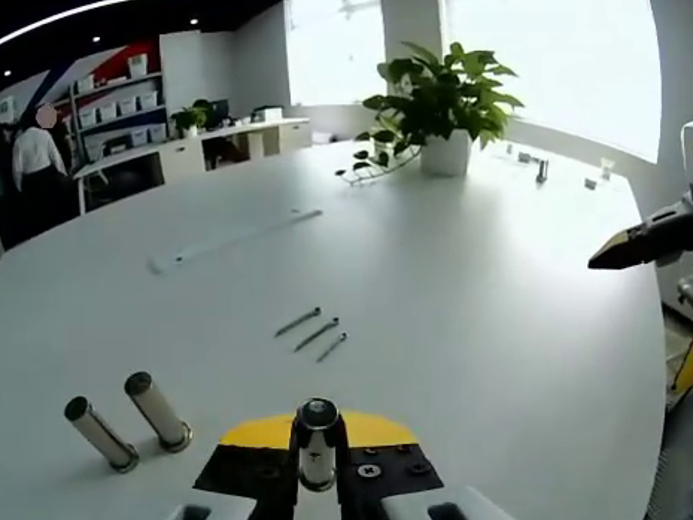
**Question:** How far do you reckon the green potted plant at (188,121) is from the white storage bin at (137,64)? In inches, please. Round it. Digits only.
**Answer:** 93

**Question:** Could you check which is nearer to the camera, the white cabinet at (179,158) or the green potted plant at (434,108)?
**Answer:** green potted plant

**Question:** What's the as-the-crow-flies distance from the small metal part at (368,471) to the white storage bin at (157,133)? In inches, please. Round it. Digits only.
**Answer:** 210

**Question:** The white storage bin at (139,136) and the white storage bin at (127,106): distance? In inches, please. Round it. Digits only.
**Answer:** 22

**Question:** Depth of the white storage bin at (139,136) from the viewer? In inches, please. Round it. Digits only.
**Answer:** 159

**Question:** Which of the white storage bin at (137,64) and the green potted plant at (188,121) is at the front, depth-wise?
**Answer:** green potted plant

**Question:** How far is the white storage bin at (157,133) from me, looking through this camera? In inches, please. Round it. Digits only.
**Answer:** 165

